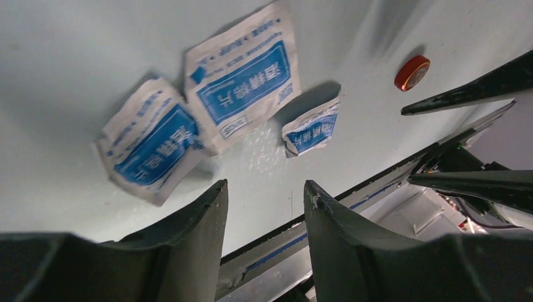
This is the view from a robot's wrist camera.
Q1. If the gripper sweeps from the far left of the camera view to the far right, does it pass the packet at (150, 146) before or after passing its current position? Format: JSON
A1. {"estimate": "before"}

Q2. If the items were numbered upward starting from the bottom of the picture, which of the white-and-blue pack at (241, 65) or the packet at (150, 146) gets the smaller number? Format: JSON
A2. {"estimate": "the packet"}

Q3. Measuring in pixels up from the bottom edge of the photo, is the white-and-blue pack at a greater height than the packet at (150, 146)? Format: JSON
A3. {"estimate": "yes"}

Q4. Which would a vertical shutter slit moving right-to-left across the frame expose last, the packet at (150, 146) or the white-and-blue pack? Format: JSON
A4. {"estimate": "the packet"}

